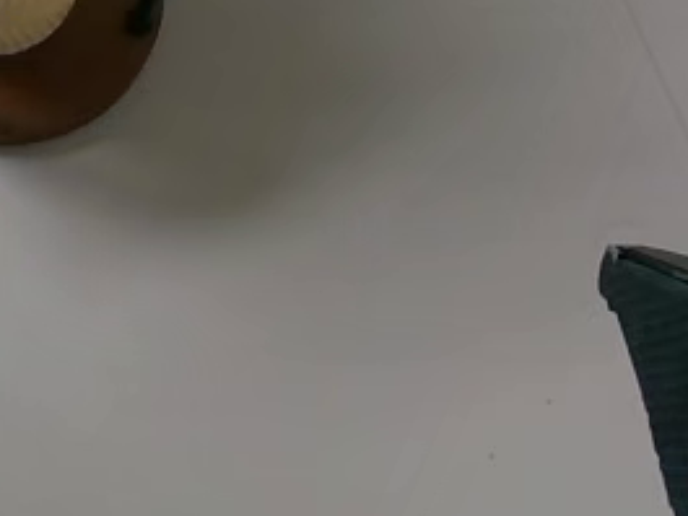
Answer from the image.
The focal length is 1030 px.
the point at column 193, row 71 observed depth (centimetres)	32
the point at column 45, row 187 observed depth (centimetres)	30
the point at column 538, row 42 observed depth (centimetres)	38
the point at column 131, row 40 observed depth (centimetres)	31
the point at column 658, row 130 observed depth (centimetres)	39
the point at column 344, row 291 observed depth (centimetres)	33
